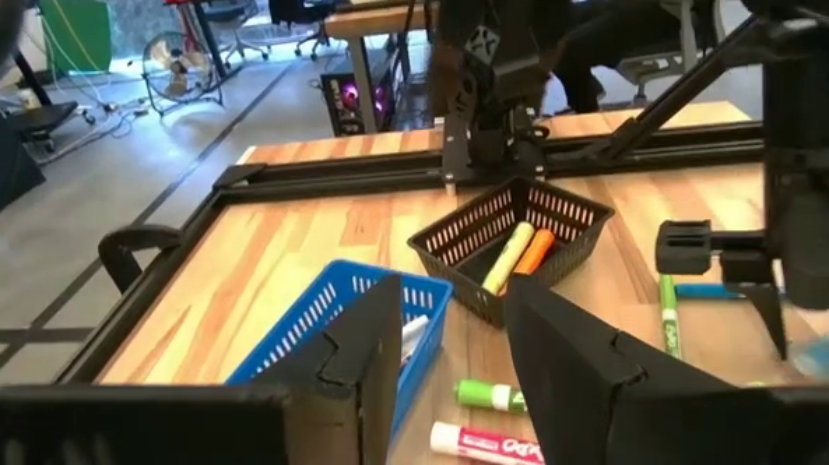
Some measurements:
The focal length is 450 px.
Can you tell me whether the pink marker located at (457, 441) or the basket located at (457, 246) is farther from the gripper's fingertips?
The basket.
gripper needs to line up with the green marker located at (478, 394). which way should it move sideways, left or right?
Right.
Down or up in the image: which way moves the gripper away from the green marker located at (478, 394)?
Up.
